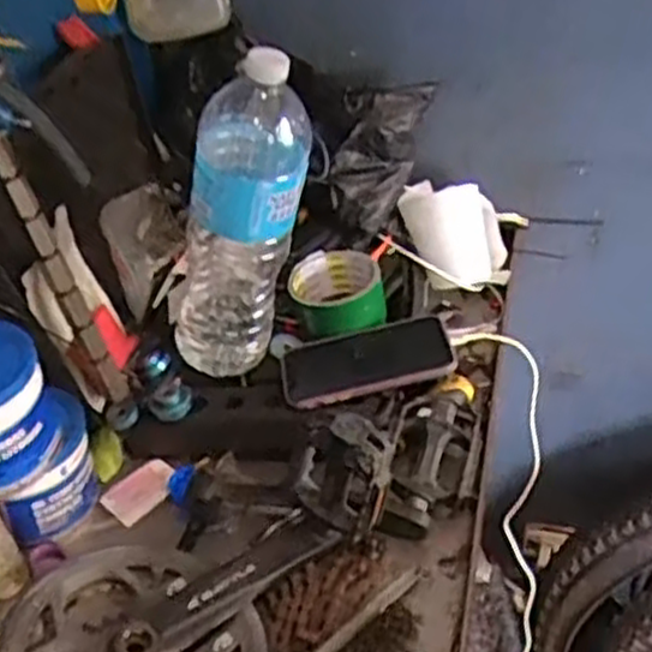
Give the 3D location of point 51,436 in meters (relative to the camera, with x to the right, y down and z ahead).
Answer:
(-0.212, 0.085, 0.705)

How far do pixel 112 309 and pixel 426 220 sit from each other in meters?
0.335

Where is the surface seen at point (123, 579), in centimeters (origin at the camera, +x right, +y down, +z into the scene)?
(-15.1, 18.9, 68.6)

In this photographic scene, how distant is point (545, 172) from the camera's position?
1016 mm

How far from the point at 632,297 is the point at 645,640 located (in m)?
0.427

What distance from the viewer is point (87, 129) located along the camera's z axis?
0.864 m

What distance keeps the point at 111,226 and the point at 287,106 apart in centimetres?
26.5

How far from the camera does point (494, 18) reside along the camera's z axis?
2.782 feet

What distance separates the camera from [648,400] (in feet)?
3.879

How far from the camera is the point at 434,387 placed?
2.688 feet

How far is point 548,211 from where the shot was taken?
3.508 ft

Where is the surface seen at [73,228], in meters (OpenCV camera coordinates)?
(-0.229, -0.088, 0.825)

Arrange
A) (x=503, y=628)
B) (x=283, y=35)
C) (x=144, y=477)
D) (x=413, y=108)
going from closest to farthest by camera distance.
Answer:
(x=144, y=477), (x=413, y=108), (x=283, y=35), (x=503, y=628)

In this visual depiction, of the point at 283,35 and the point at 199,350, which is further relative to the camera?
the point at 283,35

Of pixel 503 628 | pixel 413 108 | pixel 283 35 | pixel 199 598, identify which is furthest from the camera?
pixel 503 628

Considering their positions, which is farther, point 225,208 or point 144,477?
point 144,477

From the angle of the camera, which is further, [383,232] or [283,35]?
[283,35]

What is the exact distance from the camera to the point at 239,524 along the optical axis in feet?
2.498

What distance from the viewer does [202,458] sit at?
2.675ft

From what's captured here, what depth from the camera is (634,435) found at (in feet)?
3.997

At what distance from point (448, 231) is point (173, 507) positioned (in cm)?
40.3

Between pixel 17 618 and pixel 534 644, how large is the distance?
806 mm

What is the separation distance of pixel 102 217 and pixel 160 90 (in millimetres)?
192
